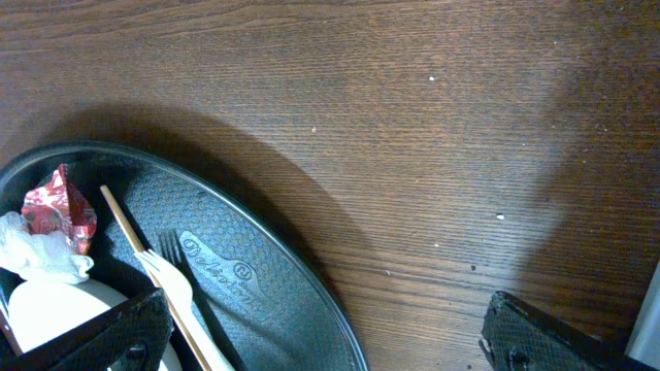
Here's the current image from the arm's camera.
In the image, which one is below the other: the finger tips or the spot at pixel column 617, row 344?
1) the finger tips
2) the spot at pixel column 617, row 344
2)
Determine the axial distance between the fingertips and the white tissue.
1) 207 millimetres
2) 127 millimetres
2)
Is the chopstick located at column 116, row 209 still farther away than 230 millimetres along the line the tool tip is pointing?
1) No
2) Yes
1)
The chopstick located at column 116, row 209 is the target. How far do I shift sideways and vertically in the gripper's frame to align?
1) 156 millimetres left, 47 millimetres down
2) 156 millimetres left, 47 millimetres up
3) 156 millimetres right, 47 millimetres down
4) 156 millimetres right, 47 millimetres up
1)
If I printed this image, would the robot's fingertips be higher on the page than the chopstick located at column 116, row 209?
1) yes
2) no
2)
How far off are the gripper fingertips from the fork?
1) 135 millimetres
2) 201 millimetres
2)
